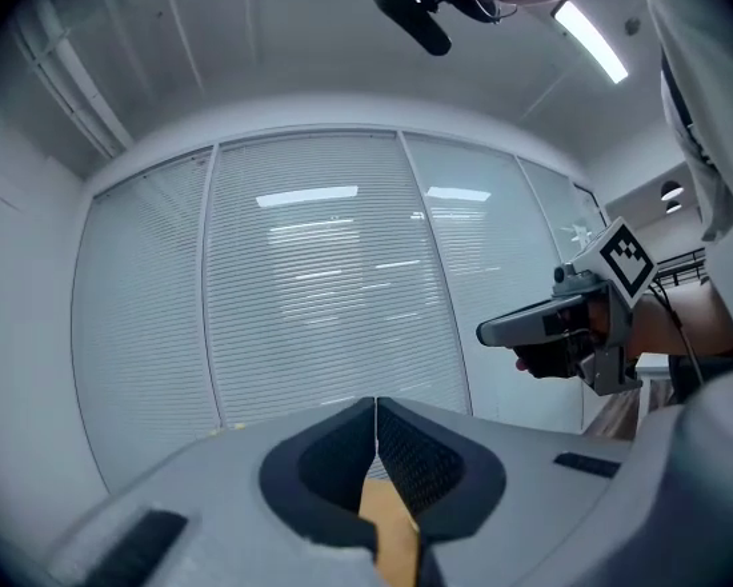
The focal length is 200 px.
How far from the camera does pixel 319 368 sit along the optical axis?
2.442ft

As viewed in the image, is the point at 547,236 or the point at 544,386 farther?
the point at 547,236

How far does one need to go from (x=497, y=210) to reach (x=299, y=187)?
1184 millimetres

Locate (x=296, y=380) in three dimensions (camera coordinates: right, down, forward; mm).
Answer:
(-273, 336, 720)

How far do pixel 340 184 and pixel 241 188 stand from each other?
489 mm

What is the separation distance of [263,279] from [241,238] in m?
0.223

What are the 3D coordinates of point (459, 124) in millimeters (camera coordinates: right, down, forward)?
(719, -1352, 1239)

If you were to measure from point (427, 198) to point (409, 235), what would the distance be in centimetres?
27.3

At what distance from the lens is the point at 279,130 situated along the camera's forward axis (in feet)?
3.002

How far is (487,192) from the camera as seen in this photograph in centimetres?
111.7

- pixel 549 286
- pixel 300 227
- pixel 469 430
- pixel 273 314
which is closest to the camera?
pixel 469 430

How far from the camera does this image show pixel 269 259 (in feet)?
2.621

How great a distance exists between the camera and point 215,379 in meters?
0.656

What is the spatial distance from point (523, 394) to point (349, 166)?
1.564m

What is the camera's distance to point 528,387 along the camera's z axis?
87.7cm

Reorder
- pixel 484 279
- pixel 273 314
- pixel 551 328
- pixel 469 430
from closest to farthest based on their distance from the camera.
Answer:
pixel 469 430, pixel 551 328, pixel 273 314, pixel 484 279

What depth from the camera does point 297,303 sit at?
2.569ft

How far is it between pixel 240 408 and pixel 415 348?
2.481 ft

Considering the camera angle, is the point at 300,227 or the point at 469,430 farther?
the point at 300,227

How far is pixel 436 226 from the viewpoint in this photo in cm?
97.1

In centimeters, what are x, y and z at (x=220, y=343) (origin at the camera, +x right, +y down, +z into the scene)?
(-58.2, 19.5, 69.3)

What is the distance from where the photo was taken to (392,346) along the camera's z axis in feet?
2.656

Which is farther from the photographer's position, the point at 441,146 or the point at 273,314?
the point at 441,146
